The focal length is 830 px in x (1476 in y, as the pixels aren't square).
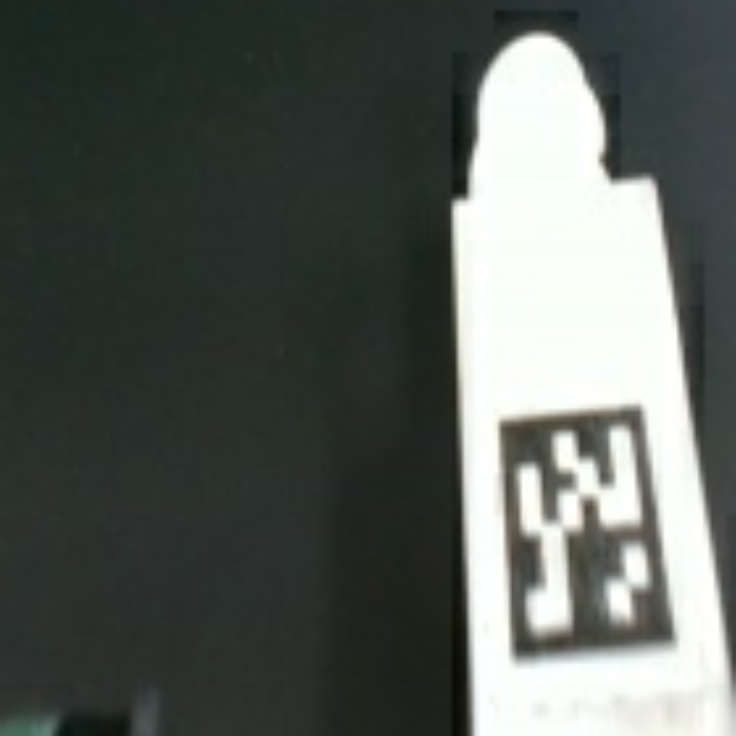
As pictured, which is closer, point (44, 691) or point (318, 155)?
point (44, 691)

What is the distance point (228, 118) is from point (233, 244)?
0.02 metres

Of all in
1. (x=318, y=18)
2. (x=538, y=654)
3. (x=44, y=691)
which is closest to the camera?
(x=538, y=654)

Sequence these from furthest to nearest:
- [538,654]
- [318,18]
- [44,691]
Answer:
1. [318,18]
2. [44,691]
3. [538,654]

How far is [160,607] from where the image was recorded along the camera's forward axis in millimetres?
142

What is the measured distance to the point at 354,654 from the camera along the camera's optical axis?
0.438 feet

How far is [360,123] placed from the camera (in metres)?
0.17

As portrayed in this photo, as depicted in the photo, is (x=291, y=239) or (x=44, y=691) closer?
(x=44, y=691)

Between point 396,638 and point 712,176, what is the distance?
81 mm

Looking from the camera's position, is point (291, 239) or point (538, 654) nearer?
point (538, 654)

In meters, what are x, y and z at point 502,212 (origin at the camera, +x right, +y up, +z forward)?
(0.020, 0.013, 0.120)

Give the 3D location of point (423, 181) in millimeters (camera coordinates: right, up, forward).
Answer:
(11, 21, 166)

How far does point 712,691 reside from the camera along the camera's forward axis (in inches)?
3.56

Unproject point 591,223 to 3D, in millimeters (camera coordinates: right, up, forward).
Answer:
(32, 12, 116)

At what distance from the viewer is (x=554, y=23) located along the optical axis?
0.582 ft

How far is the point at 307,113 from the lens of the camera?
0.583 feet

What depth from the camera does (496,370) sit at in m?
0.11

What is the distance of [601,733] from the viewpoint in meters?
0.09

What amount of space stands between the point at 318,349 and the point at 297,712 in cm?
4.0

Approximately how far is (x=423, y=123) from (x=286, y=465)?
5.2 cm

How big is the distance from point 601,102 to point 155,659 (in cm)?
10.4

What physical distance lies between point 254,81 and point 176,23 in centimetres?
2.3

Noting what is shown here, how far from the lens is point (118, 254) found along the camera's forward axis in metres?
0.17
